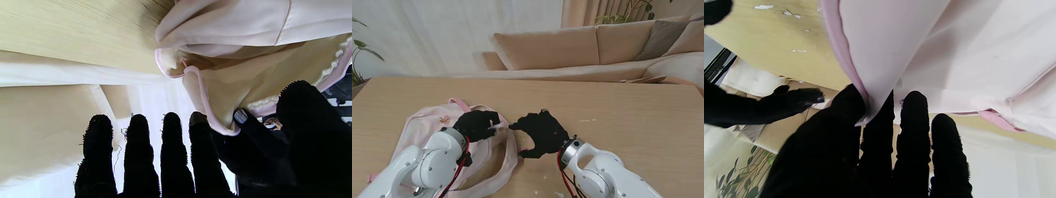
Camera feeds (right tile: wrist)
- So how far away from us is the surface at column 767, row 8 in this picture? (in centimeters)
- Depth: 33.2 cm.
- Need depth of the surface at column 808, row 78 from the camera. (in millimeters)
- The depth is 675 mm.
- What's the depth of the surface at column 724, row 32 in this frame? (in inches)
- I'd estimate 21.3 in.
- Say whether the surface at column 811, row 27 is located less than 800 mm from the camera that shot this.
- Yes
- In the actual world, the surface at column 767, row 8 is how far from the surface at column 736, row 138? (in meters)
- Close to 0.602 m.
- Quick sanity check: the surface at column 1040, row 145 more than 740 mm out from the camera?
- No
